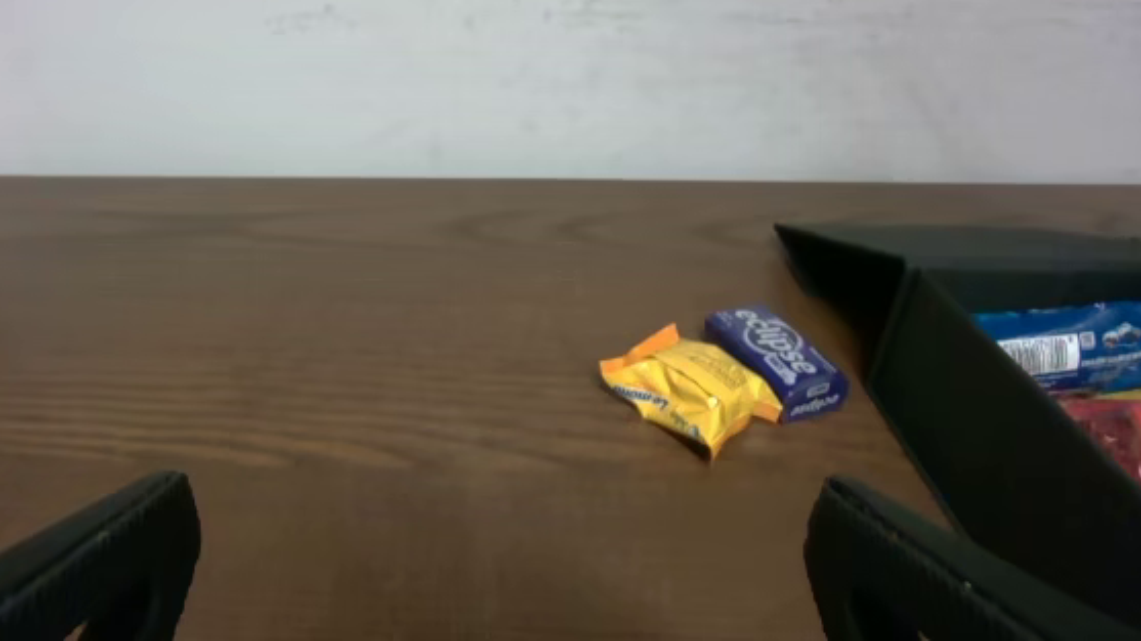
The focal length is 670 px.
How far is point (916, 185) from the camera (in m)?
0.602
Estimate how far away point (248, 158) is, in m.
0.616
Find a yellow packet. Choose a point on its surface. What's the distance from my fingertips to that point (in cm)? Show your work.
Where the fingertips would meet: pixel (490, 509), depth ≈ 9.5 cm
Yellow packet: pixel (685, 383), depth ≈ 33.1 cm
Ahead = object depth − fingertip depth = 33.1 − 9.5 = 23.6 cm
Right of the fingertips ≈ 9.5 cm
Down from the fingertips ≈ 2.1 cm
Total distance = √(ahead² + right² + down²) = √(23.6² + 9.5² + 2.1²) = 25.5 cm
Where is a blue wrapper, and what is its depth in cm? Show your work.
Location: (752, 334)
Opposite edges: (735, 310), (824, 411)
Span in pixels = √((824 − 735)² + (411 − 310)²) = 135 px
Physical span ≈ 7.2 cm
Depth = focal length × physical span / span in pixels = 670 × 7.2 / 135 = 35.7 cm
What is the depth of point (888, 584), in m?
0.076
